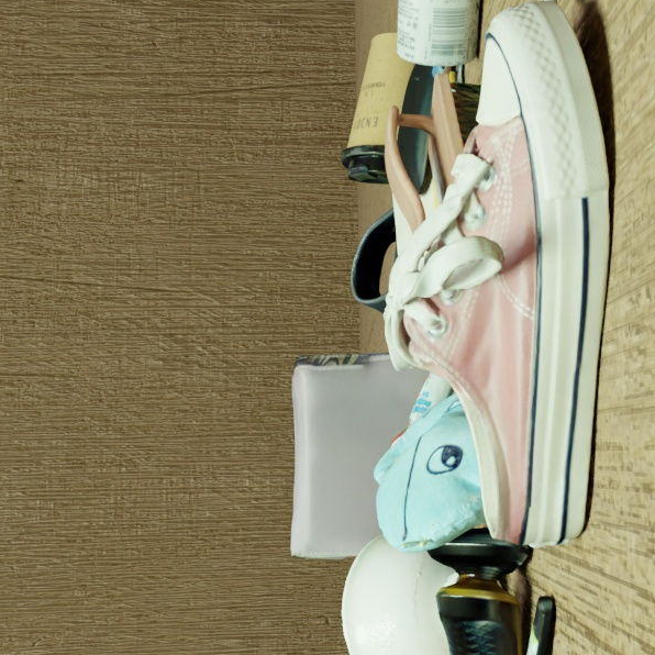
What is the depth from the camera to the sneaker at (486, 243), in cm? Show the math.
Edge pixels: (506, 9), (496, 539)
Real size across the line of sight ~ 23.4 cm
Apparent size = sqrt((506 - 496)**2 + (539 - 9)**2) = 530 px
Focal length ~ 1010 px
Depth = focal length * real size / apparent size = 1010 * 23.4 / 530 = 44.6 cm
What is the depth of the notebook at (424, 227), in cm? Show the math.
Edge pixels: (437, 71), (435, 334)
Real size across the line of sight ~ 21.8 cm
Apparent size = sqrt((437 - 435)**2 + (334 - 71)**2) = 263 px
Depth = focal length * real size / apparent size = 1010 * 21.8 / 263 = 83.7 cm
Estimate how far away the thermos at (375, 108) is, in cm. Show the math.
Edge pixels: (395, 32), (358, 182)
Real size across the line of sight ~ 15.1 cm
Apparent size = sqrt((395 - 358)**2 + (182 - 32)**2) = 154 px
Depth = focal length * real size / apparent size = 1010 * 15.1 / 154 = 99.0 cm
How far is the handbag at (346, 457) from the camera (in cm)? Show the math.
Edge pixels: (356, 353), (355, 556)
Real size across the line of sight ~ 19.8 cm
Apparent size = sqrt((356 - 355)**2 + (556 - 353)**2) = 203 px
Depth = focal length * real size / apparent size = 1010 * 19.8 / 203 = 98.5 cm
